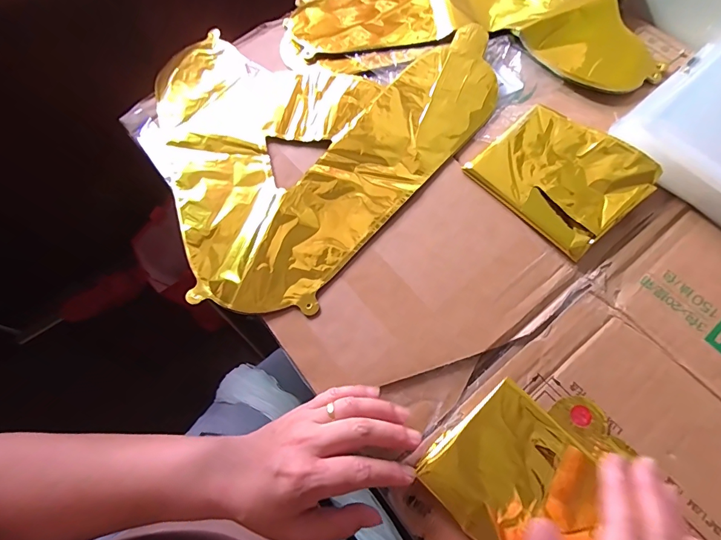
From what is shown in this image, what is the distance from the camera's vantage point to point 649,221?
0.382 m

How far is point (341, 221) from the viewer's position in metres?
0.388

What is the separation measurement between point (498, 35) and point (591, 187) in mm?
232

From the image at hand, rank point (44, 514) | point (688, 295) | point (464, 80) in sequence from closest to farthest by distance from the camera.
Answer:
point (44, 514) → point (688, 295) → point (464, 80)

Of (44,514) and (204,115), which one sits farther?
(204,115)

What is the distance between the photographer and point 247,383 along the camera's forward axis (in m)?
0.570

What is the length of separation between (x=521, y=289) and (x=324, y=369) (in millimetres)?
189

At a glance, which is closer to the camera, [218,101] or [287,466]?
[287,466]

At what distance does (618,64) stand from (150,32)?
2.506 ft

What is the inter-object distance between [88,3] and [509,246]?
0.722 m

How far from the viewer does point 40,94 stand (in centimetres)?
66.7

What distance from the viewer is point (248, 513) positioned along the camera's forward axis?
26.6 cm

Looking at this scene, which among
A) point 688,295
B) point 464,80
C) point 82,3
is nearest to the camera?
point 688,295

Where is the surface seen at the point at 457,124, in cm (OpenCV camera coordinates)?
(10.4, -15.7, 42.9)

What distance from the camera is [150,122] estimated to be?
0.478 metres

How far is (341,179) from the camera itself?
0.407 meters

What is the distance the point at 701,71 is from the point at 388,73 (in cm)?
33.2

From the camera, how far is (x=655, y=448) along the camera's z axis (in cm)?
30.4

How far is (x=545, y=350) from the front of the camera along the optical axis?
1.103 ft

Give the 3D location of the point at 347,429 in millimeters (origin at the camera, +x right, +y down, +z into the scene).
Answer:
(-9, 108, 271)

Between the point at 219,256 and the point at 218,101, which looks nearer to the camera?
the point at 219,256

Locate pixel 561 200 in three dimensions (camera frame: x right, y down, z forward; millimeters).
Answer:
(191, -66, 380)

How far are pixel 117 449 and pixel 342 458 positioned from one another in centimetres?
16.8
